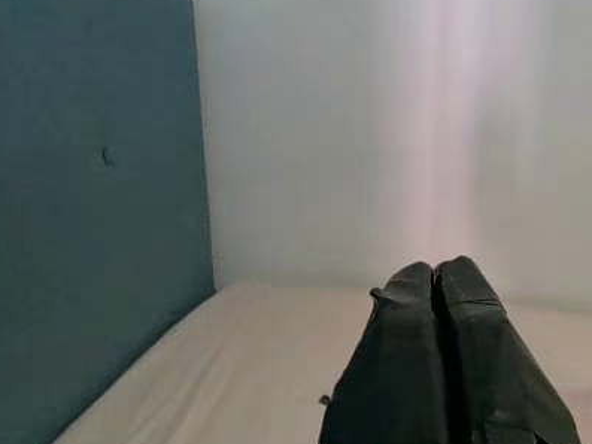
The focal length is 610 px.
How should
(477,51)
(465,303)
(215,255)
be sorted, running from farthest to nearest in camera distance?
(215,255), (477,51), (465,303)

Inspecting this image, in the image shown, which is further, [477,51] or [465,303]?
[477,51]

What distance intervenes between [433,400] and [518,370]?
12mm

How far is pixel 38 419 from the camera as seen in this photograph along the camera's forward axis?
2.101 ft

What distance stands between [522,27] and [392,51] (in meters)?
0.169

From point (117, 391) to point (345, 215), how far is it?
0.376 metres

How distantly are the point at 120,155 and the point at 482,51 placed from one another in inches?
18.48

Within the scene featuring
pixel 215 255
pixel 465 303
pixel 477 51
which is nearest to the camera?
pixel 465 303

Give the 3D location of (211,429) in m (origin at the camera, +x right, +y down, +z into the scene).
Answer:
(-0.077, 0.196, 0.600)

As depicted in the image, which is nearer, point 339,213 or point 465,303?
point 465,303

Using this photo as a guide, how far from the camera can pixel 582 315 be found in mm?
759

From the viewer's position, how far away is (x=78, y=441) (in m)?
0.600

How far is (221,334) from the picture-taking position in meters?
0.785

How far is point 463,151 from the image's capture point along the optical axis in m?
0.810

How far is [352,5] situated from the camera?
81.8cm

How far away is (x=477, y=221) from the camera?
32.37 inches

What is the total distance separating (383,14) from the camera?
0.807 meters

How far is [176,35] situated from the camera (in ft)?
2.836

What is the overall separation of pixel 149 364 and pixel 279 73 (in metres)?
0.418

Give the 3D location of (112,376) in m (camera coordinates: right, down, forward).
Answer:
(-0.211, 0.181, 0.760)

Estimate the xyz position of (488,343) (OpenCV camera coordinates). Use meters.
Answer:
(0.024, 0.015, 0.075)

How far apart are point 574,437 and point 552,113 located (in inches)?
30.50
